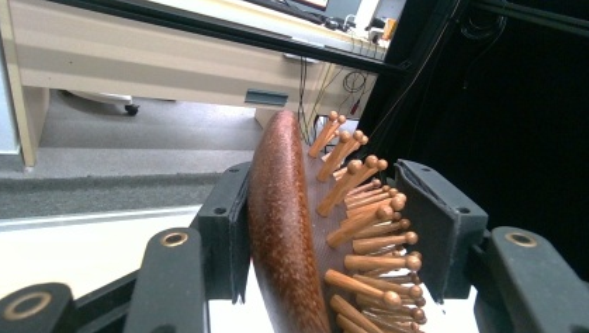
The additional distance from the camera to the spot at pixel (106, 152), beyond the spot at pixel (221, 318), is 3.5 feet.
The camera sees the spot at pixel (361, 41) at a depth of 4.8 feet.
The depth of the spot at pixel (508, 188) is 3.8 feet.
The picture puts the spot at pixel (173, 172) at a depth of 4.5 feet.
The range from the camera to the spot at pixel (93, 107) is 5.2 feet.
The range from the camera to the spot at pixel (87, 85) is 3.6 feet.
